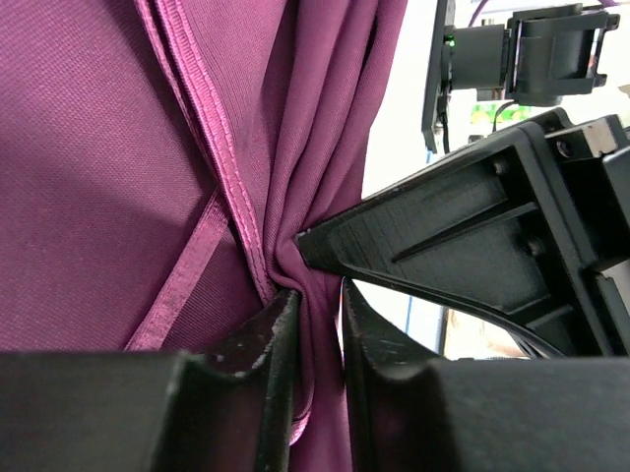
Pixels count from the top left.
the cloth at [119, 177] depth (from camera): 3.2 inches
depth of the point at [531, 38]: 13.8 inches
measured depth of the point at [510, 160]: 4.6 inches
the point at [300, 98] distance to camera: 5.2 inches
real distance the point at [510, 160] to the point at [580, 222]: 1.1 inches
range to the point at [580, 222]: 4.5 inches
the point at [406, 88] depth estimate: 12.4 inches
the point at [300, 98] to the cloth at [119, 177] dist: 2.9 inches
